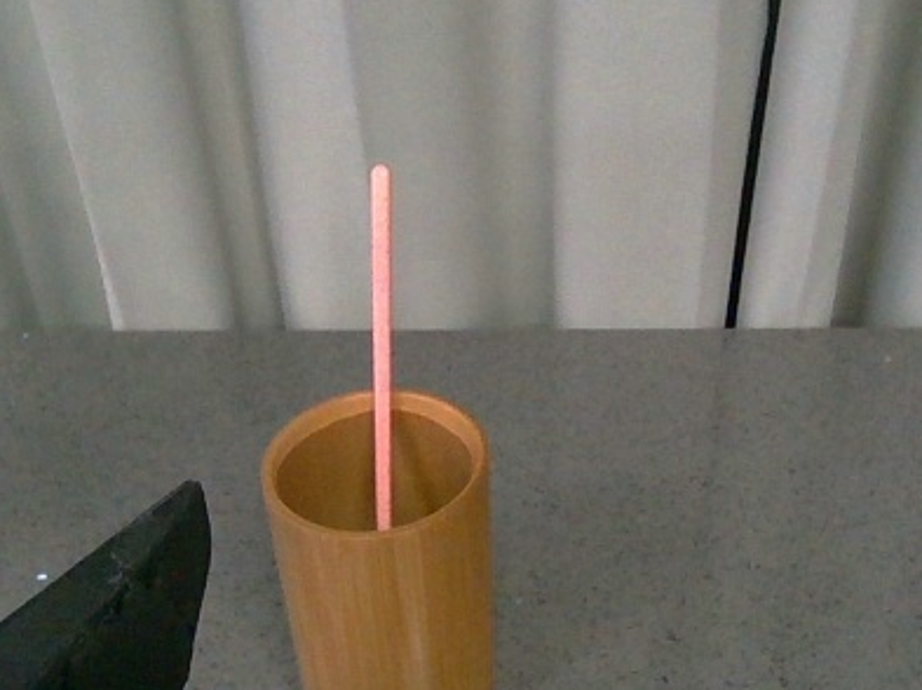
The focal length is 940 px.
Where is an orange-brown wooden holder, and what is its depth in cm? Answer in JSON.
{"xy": [383, 627], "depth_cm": 32.1}
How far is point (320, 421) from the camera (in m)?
0.357
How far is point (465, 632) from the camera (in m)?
0.343
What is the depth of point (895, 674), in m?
0.402
